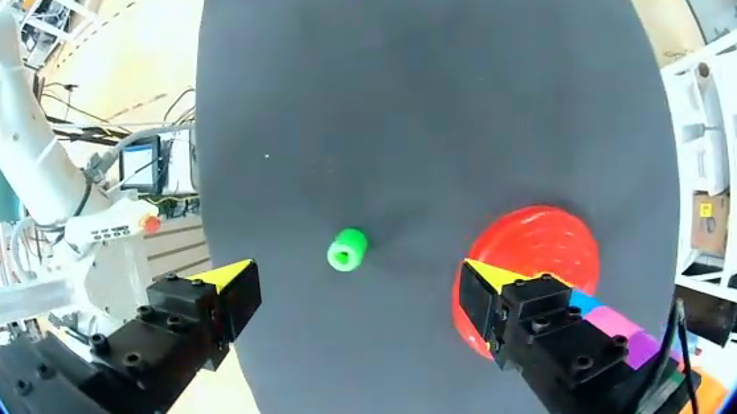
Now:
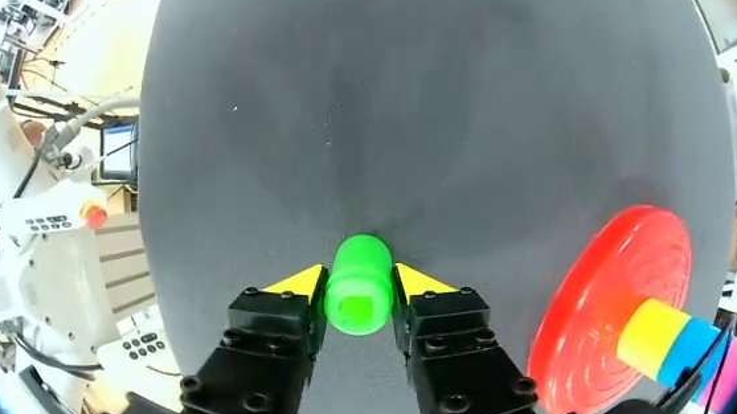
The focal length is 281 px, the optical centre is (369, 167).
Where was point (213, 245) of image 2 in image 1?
[262, 236]
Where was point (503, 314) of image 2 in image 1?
[431, 272]
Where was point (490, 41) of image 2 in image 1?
[420, 111]
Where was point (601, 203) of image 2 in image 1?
[497, 206]
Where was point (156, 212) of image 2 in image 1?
[220, 219]
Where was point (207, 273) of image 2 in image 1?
[258, 253]
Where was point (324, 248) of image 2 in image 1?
[328, 233]
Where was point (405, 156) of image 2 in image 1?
[369, 183]
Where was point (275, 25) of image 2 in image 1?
[292, 104]
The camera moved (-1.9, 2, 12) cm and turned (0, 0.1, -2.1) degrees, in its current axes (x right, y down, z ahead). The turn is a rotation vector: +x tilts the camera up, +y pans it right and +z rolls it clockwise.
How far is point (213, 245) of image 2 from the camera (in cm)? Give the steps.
Match in image 1: (262, 236)
Lens distortion: too large to triangulate
Depth by eye ≈ 14.1 cm
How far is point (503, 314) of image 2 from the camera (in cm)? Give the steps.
Match in image 1: (431, 272)
Lens distortion: too large to triangulate
Depth by eye ≈ 12.5 cm
